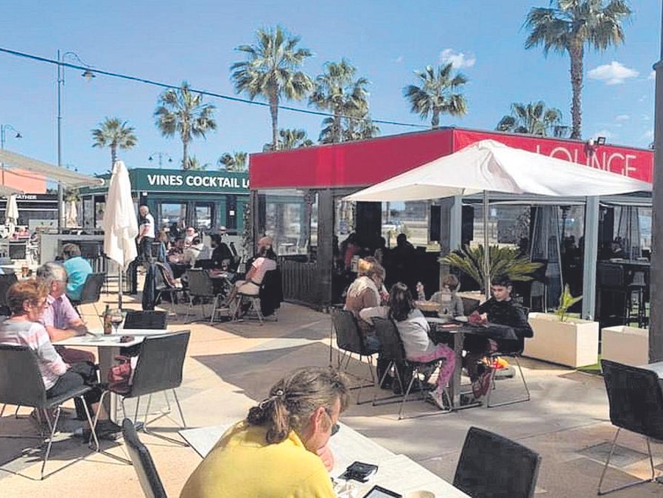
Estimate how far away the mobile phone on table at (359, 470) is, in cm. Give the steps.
Endpoints: (339, 477), (378, 467)
True size ≈ 14.7 cm
Size in the image = √((378 − 339)² + (477 − 467)²) = 40 px
Focal length ≈ 690 px
Depth = focal length × true size ÷ size in the image = 690 × 14.7 ÷ 40 = 253.6 cm
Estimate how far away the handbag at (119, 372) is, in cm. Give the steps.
Endpoints: (124, 355), (117, 394)
True size ≈ 27.0 cm
Size in the image = √((124 − 117)² + (394 − 355)²) = 40 px
Depth = focal length × true size ÷ size in the image = 690 × 27.0 ÷ 40 = 465.8 cm
